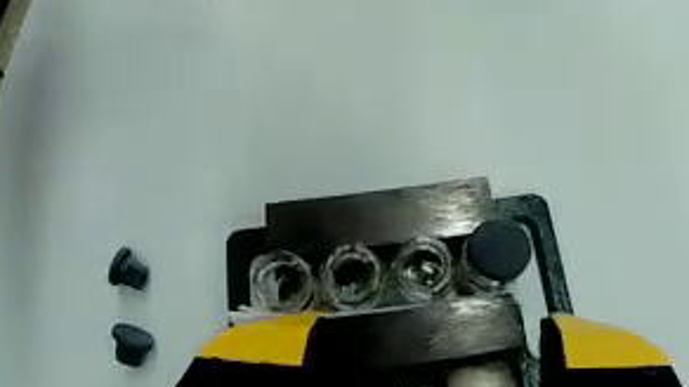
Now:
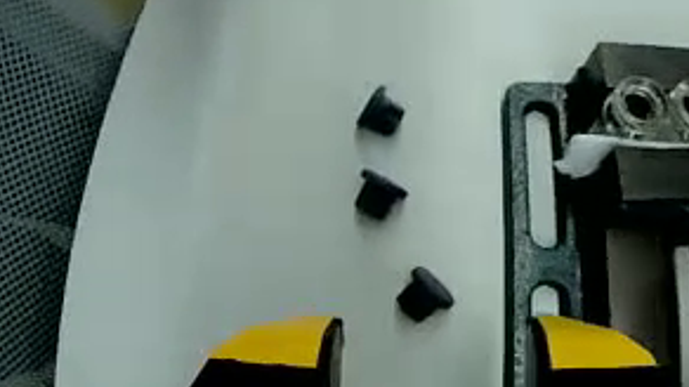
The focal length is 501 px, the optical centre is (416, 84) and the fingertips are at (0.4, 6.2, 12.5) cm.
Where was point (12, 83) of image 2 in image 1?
out of view
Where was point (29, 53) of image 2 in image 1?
out of view
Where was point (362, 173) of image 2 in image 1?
[116, 330]
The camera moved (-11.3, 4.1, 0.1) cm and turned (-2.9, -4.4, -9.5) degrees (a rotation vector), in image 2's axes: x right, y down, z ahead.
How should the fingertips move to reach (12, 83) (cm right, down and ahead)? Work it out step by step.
In image 1: out of view, so can't triangulate
Depth by eye ~ 18.4 cm
Right of the camera ~ -19.5 cm
Down from the camera ~ -0.1 cm
Offset = (right, down, depth) - fingertips = (-19.5, -0.1, 18.4) - (0.4, 6.2, 12.5) = (-19.9, -6.3, 5.9) cm
Is that point where the fingertips would close? no
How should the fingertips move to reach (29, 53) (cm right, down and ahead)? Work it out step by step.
In image 1: out of view, so can't triangulate
Depth by eye ~ 19.1 cm
Right of the camera ~ -19.0 cm
Down from the camera ~ -1.6 cm
Offset = (right, down, depth) - fingertips = (-19.0, -1.6, 19.1) - (0.4, 6.2, 12.5) = (-19.4, -7.8, 6.6) cm
Is that point where the fingertips would close? no
